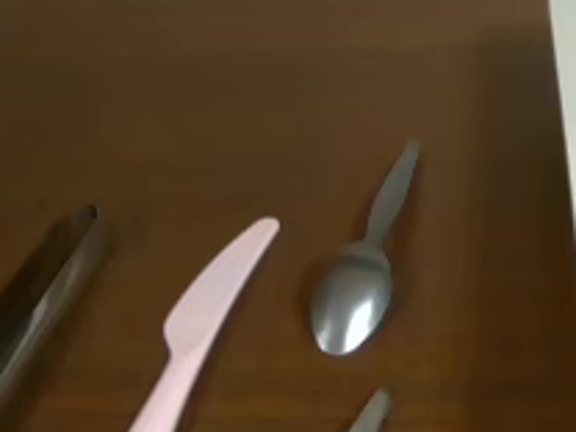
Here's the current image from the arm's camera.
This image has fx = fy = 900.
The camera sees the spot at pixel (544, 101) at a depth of forty-two centimetres.
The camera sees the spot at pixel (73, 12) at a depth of fifty-eight centimetres.
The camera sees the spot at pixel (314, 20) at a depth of fifty-two centimetres.
